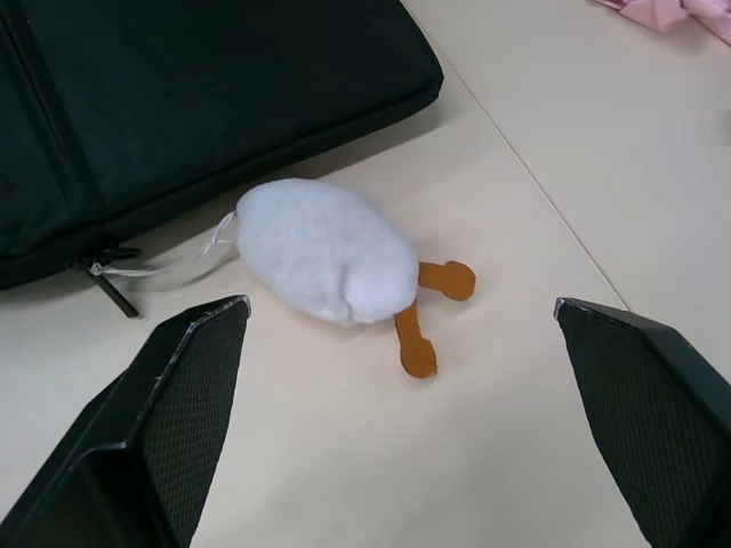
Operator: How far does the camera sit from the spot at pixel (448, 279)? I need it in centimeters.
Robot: Roughly 22.2 cm from the viewpoint.
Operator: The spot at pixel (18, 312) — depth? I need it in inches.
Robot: 7.7 in from the camera.
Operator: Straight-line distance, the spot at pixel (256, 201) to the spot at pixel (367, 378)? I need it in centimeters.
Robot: That's roughly 9.3 cm.
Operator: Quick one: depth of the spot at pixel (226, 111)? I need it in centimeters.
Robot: That's 21.3 cm.
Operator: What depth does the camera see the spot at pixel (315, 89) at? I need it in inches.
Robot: About 9.0 in from the camera.
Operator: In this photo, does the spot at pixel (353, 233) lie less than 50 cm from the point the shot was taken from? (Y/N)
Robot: Y
